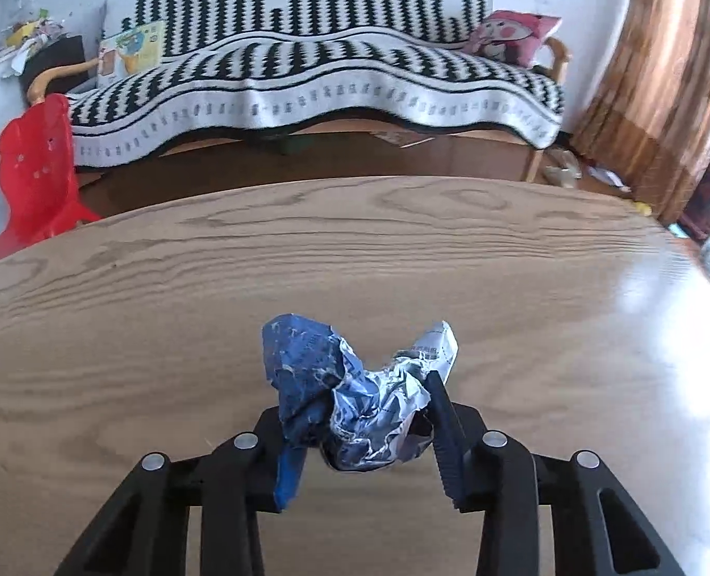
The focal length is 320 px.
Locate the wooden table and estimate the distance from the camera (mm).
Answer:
(417,234), 225 mm

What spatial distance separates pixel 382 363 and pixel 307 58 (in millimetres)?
760

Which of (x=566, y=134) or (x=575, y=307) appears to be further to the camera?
(x=566, y=134)

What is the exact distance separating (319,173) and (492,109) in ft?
2.11

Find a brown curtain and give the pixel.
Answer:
(667, 78)

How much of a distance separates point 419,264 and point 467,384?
0.279 ft

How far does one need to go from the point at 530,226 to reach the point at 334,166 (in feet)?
3.36

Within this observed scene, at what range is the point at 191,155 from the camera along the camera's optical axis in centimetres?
85.9

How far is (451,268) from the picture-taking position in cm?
20.5

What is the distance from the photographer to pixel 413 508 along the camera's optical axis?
113 millimetres

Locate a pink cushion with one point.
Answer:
(516, 37)

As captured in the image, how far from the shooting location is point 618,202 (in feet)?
1.01

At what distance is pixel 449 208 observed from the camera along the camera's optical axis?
0.25 metres

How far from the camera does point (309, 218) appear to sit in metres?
0.23

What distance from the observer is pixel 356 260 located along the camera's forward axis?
0.20 meters

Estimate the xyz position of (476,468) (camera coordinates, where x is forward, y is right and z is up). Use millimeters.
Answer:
(67, 30, -45)

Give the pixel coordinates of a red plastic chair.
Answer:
[38, 172]

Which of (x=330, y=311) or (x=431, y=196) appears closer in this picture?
(x=330, y=311)

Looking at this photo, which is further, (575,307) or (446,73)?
(446,73)

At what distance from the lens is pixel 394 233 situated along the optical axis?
224 millimetres

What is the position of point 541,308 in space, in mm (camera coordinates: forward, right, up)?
(187, 124, -13)
